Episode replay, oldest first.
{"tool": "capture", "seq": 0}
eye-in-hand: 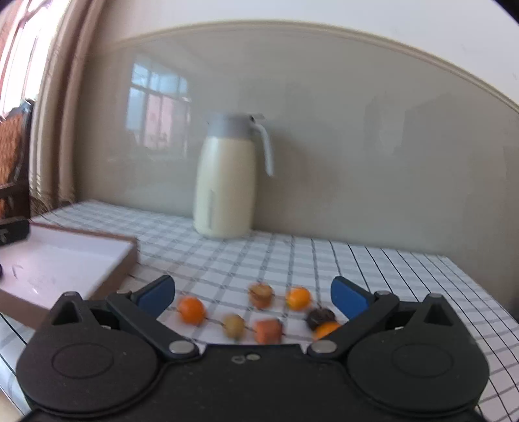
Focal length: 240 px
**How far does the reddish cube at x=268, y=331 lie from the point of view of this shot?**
Its depth is about 24.0 cm.

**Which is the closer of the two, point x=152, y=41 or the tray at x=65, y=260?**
The tray at x=65, y=260 is the nearer one.

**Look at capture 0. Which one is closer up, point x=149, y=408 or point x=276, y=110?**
Point x=149, y=408, it seems.

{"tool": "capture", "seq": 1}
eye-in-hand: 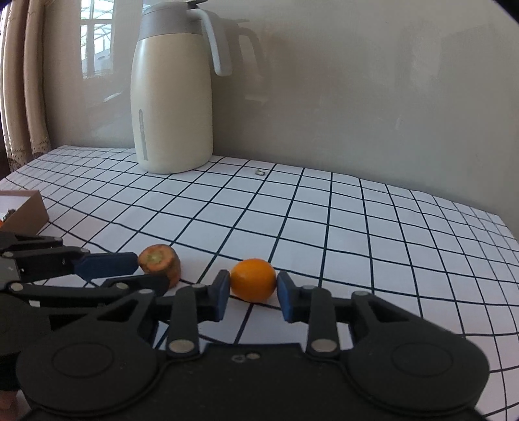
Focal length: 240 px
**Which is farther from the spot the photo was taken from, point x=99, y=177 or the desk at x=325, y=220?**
Point x=99, y=177, I'd say.

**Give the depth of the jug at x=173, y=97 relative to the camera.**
29.8 cm or so.

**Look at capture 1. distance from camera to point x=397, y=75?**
I'd estimate 27.9 cm.

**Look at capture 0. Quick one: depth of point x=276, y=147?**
Roughly 57.8 cm.

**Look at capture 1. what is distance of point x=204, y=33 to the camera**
28.5 cm or so.

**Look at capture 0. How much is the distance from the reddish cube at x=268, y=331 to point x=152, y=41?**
Close to 82.3 cm.

